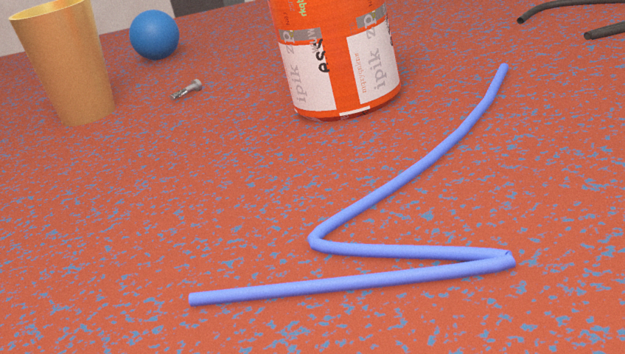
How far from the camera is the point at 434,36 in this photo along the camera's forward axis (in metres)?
0.724

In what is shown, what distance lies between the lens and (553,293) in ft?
1.077

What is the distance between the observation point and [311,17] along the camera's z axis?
0.539 metres

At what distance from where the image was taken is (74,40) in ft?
2.258

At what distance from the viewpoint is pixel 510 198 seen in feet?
1.347

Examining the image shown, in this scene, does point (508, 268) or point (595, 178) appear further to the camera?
point (595, 178)

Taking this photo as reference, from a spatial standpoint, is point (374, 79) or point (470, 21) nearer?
point (374, 79)

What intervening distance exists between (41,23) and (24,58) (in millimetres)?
453

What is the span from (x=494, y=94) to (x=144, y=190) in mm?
254

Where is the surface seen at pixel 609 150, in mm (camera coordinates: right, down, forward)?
(167, -15, 435)

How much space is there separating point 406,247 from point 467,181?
82mm

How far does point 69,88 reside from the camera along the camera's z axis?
704 millimetres

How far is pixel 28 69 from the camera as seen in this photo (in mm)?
1014

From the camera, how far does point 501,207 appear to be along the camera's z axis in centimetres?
40.4

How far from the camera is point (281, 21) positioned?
556 millimetres

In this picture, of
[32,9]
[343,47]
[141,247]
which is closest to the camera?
[141,247]

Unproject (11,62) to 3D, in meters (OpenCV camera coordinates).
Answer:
(-0.424, -0.161, 1.088)

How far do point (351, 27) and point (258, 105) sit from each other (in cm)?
14.1

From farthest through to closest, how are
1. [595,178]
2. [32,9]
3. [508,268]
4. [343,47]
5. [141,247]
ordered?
[32,9] → [343,47] → [141,247] → [595,178] → [508,268]

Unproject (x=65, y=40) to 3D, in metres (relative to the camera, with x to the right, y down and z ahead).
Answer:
(-0.219, -0.121, 0.684)

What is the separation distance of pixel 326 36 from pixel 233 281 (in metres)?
0.217

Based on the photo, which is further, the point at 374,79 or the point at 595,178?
the point at 374,79

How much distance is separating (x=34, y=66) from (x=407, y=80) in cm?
34.1
